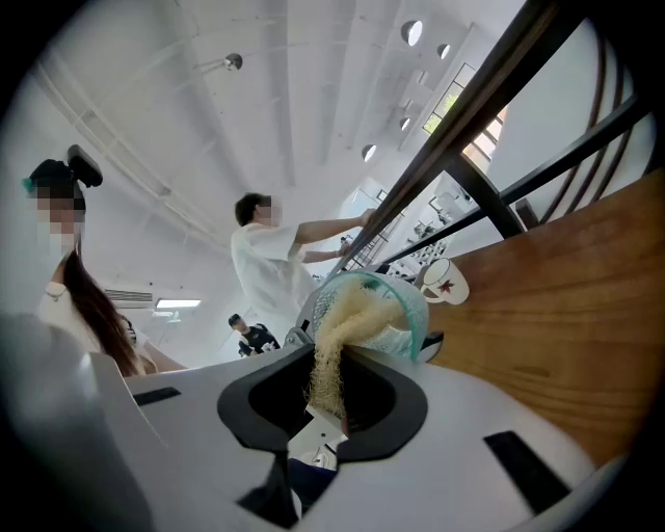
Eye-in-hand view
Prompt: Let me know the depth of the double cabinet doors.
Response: This photo doesn't show any double cabinet doors.

Prompt: Find a beige loofah scrubber. Give the pixel, then the depth in millimeters.
Response: column 338, row 349, 92 millimetres

